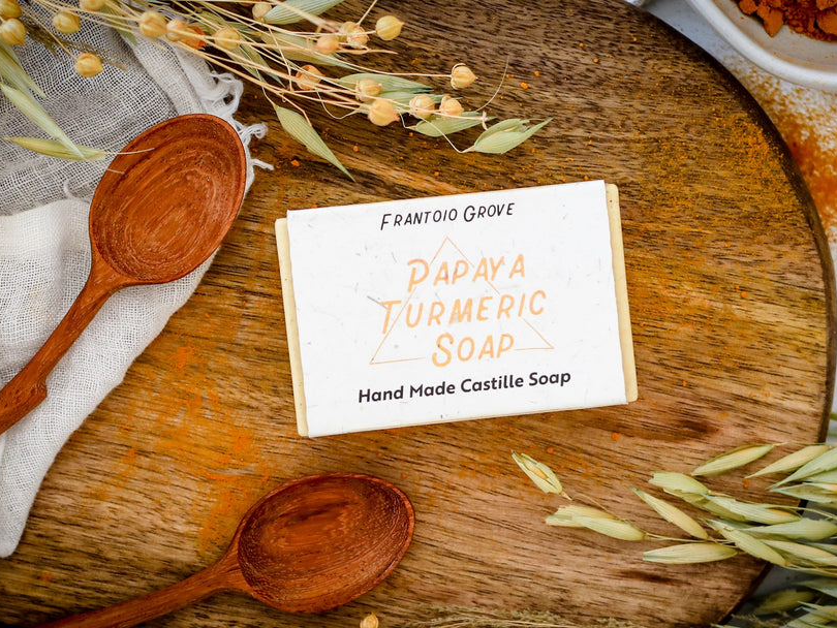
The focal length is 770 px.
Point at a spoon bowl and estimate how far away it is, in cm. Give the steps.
Location: (323, 540)
Endpoints: (243, 571), (410, 506)
Size in the image = sqrt((410 - 243)^2 + (571 - 506)^2) = 179 px
Actual size ≈ 4.5 cm
Depth = focal length * actual size / size in the image = 770 * 4.5 / 179 = 19.4 cm
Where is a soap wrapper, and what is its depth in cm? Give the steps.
Location: (457, 308)
Endpoints: (286, 324), (624, 291)
Size in the image = sqrt((624 - 286)^2 + (324 - 291)^2) = 340 px
Actual size ≈ 8.3 cm
Depth = focal length * actual size / size in the image = 770 * 8.3 / 340 = 18.8 cm
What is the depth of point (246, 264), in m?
0.197
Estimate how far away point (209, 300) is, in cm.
19.7
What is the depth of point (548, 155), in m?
0.196
